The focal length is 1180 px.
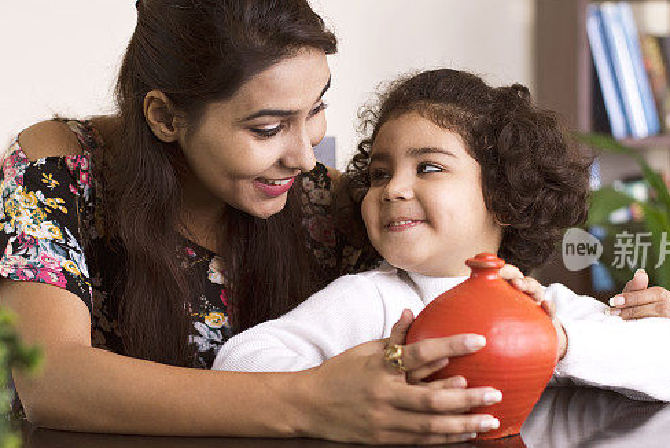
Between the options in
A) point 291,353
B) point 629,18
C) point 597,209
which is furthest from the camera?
point 629,18

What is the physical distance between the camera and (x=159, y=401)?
1.20 metres

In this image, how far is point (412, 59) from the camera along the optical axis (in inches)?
146

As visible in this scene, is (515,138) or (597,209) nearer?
(515,138)

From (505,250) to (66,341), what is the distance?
0.67 metres

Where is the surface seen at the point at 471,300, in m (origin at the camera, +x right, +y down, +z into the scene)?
(0.13, 0.07, 1.13)

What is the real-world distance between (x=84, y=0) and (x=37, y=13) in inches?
5.4

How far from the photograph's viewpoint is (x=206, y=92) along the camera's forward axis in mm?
1549

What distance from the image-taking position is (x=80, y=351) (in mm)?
1303

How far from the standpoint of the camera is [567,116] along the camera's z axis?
355 centimetres

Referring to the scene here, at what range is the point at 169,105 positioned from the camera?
1610 millimetres

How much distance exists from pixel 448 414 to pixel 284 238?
0.68 meters

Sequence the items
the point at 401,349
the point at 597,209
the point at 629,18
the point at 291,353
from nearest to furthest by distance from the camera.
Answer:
the point at 401,349 < the point at 291,353 < the point at 597,209 < the point at 629,18

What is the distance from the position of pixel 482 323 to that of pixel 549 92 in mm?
2695

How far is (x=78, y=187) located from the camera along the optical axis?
5.31 ft

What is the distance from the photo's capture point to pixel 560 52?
3624mm

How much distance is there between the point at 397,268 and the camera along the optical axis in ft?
5.31

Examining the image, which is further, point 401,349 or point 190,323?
point 190,323

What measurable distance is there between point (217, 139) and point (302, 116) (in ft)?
0.38

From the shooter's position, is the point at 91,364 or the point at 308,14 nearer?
the point at 91,364

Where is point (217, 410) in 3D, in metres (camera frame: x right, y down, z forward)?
(-0.12, 0.19, 1.18)

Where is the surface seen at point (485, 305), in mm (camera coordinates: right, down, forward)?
(143, 78, 1120)

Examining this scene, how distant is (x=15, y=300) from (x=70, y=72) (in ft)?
6.85
